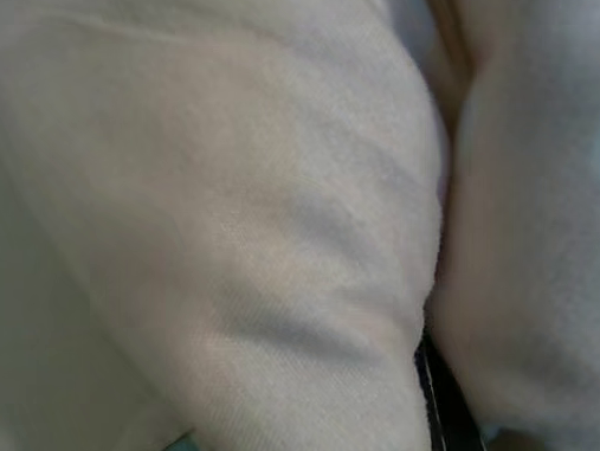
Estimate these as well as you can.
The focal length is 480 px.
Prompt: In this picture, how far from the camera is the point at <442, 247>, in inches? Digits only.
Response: 2.8

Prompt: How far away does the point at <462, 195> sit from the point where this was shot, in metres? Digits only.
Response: 0.069

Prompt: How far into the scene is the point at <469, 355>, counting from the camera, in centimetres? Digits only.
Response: 7.0

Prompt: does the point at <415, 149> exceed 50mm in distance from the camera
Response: yes

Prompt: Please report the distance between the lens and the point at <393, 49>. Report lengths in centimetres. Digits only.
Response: 6.4

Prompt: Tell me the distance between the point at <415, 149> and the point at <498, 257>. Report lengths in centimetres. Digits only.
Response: 1.8

